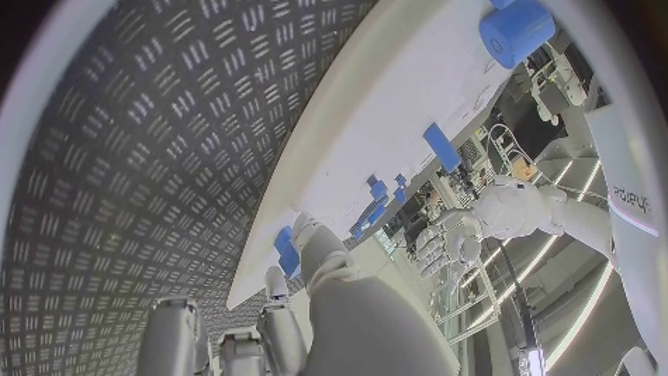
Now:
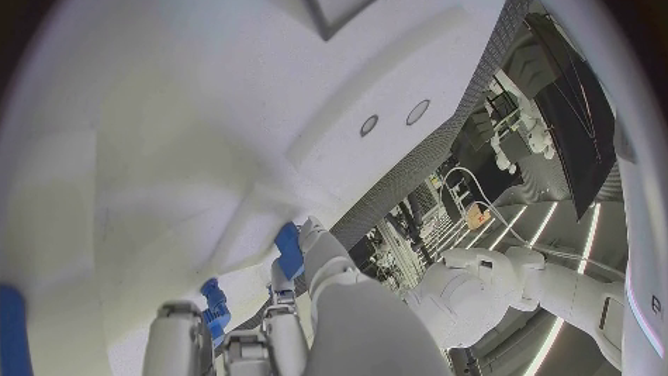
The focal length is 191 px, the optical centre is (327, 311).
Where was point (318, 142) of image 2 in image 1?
[450, 120]
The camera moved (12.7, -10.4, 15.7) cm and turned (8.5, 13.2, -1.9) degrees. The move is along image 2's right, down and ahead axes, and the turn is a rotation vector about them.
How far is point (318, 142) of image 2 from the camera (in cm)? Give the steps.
In image 1: (450, 120)
Lens distortion: too large to triangulate
Depth by eye: about 7.9 cm
